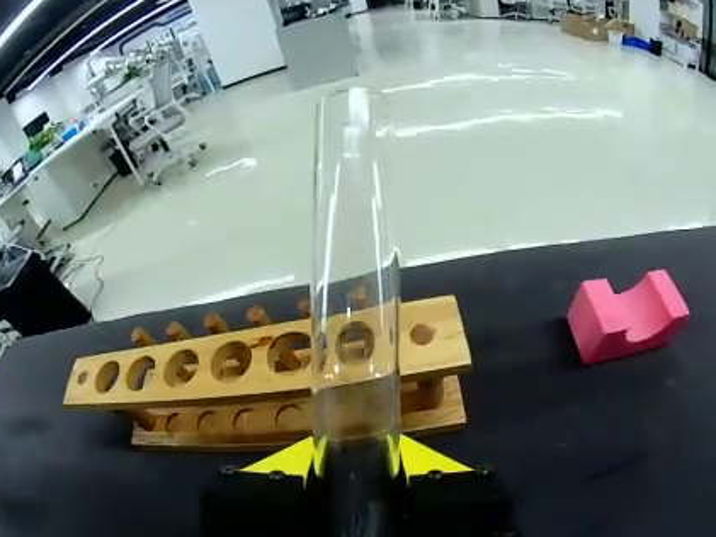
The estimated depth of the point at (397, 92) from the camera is 280.5 centimeters.
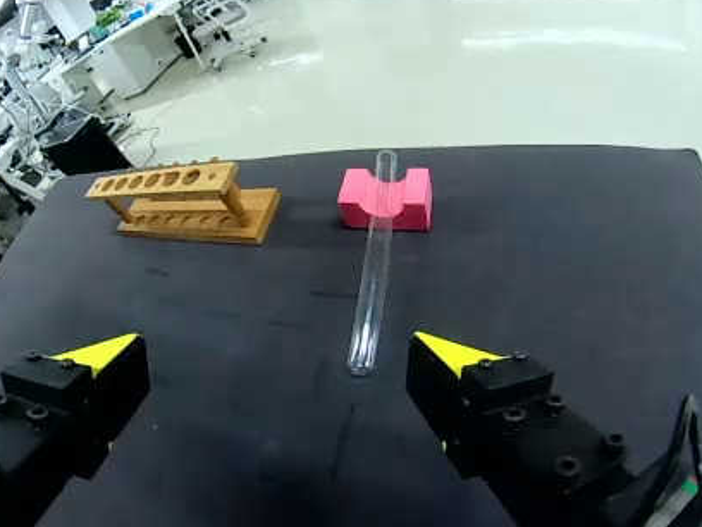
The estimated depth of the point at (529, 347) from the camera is 24.4 centimeters.
